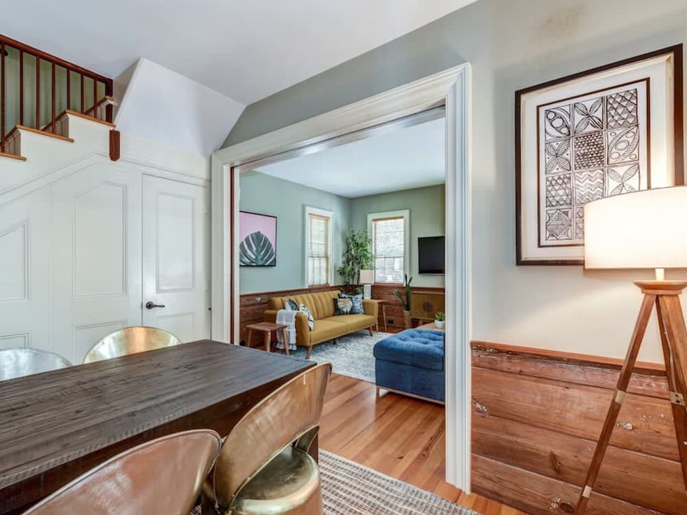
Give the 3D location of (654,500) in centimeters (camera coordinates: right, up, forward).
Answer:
(120, -94, 141)

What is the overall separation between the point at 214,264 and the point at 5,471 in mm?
2503

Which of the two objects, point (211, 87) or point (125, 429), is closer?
point (125, 429)

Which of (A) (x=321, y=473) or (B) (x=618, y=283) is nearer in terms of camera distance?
(B) (x=618, y=283)

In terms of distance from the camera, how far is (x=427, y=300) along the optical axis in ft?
19.2

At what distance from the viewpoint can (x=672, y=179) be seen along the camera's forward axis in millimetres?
1366

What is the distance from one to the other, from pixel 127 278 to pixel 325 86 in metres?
2.08

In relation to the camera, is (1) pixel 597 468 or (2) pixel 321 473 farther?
(2) pixel 321 473

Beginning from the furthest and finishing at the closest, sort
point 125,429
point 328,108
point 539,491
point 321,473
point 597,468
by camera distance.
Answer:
point 328,108, point 321,473, point 539,491, point 597,468, point 125,429

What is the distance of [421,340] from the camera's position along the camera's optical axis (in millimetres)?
3394

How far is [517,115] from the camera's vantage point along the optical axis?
165 centimetres

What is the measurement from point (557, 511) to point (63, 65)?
387 centimetres

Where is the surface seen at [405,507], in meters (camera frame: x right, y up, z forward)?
(0.29, -1.23, 1.68)

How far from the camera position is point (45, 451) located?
28.0 inches

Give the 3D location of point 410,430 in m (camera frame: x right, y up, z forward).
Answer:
(0.47, -1.25, 2.48)

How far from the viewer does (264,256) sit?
4.91 meters

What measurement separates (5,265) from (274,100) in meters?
2.13

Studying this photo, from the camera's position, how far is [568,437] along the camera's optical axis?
155 cm

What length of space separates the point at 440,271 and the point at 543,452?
430cm

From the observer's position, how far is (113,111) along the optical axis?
7.68 ft

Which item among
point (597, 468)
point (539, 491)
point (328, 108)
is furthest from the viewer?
point (328, 108)

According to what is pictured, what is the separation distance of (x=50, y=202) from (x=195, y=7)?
1.53 meters

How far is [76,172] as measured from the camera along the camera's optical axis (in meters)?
2.15
